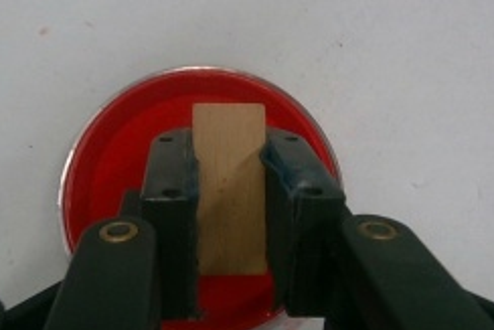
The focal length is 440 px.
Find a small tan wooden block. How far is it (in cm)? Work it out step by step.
Position in the image: (227, 122)
Edge pixels: (228, 103), (230, 273)
Span in the image = sqrt((230 - 228)**2 + (273 - 103)**2) = 170 px
Actual span ~ 4.0 cm
Distance = focal length * actual span / span in the image = 440 * 4.0 / 170 = 10.4 cm
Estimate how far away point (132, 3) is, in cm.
15.0
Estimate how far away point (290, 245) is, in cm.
8.4
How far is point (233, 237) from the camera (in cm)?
10.4
